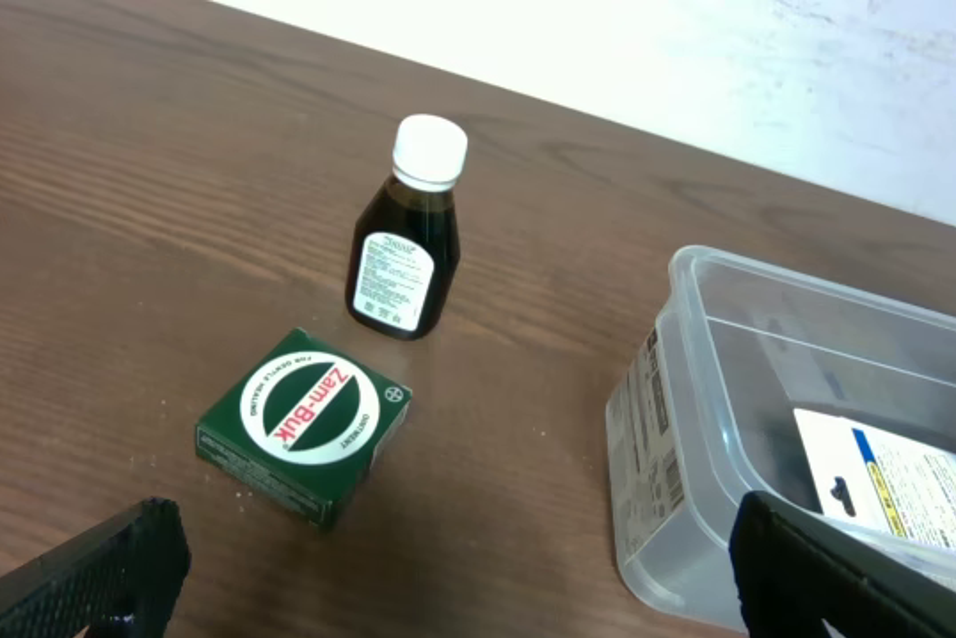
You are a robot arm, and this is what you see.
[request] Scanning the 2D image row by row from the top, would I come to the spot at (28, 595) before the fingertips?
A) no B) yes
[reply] A)
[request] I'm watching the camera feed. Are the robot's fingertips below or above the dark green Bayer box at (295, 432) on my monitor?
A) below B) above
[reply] A)
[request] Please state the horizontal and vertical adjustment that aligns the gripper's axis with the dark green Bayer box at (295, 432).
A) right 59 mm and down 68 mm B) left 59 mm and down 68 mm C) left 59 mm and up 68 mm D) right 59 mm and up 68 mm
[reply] B)
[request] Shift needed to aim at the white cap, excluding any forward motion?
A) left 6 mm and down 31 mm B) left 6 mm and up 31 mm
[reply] B)
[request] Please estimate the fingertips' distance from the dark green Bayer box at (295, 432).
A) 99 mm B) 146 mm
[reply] B)
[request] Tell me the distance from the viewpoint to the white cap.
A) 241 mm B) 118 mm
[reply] A)
